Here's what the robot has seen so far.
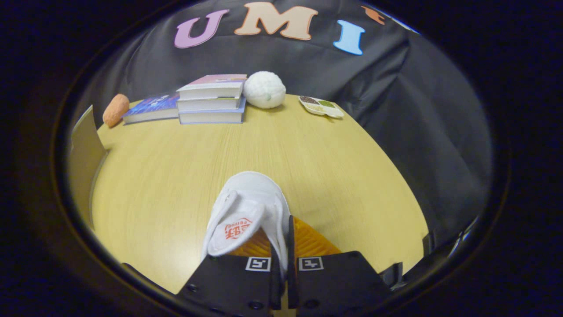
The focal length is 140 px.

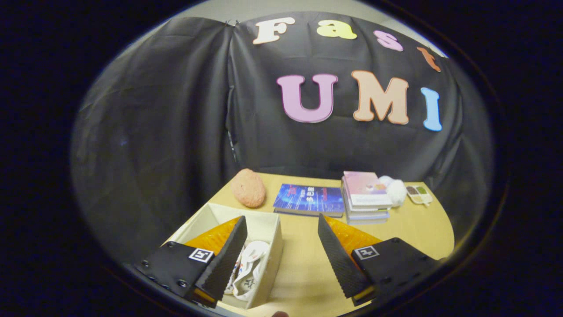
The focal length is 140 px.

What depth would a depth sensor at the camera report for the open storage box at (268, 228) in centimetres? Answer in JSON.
{"result_cm": 32.9}
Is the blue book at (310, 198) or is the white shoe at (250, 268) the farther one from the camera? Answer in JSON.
{"result": "blue book"}
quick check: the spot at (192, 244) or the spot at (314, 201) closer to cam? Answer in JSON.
{"result": "spot at (192, 244)"}
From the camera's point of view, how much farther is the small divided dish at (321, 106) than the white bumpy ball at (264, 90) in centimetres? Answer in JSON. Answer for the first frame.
{"result_cm": 14.4}
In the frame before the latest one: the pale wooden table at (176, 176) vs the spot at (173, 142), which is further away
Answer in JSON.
{"result": "spot at (173, 142)"}
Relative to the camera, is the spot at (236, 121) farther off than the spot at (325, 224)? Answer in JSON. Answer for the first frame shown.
{"result": true}
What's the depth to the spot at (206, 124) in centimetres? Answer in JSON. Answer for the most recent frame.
{"result_cm": 72.2}
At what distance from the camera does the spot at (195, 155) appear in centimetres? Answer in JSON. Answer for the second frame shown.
{"result_cm": 72.2}
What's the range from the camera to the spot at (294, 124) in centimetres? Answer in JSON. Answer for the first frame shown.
{"result_cm": 39.4}
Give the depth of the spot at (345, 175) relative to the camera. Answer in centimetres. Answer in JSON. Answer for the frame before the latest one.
{"result_cm": 26.9}
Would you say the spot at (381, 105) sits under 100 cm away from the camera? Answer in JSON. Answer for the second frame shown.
{"result": true}
